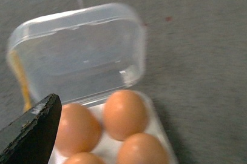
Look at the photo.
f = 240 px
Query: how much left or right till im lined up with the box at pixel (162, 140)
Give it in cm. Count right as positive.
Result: 1.4
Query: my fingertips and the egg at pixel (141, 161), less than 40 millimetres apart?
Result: No
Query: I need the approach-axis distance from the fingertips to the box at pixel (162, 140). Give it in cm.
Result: 5.6
